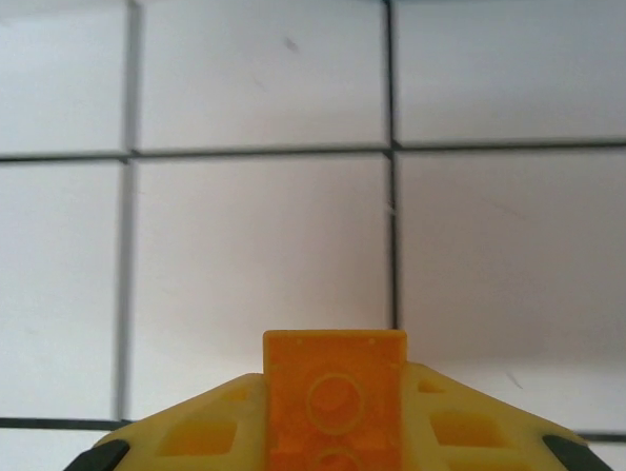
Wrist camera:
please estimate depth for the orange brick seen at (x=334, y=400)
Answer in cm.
Approximately 8.1 centimetres

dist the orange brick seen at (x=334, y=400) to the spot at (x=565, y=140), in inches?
Approximately 5.0 inches

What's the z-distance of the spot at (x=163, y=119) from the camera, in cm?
Approximately 16.1 centimetres

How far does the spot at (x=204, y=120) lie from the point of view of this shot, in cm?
Approximately 15.9 centimetres

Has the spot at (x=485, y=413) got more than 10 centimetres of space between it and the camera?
No

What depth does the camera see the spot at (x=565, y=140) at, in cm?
Approximately 14.6 centimetres

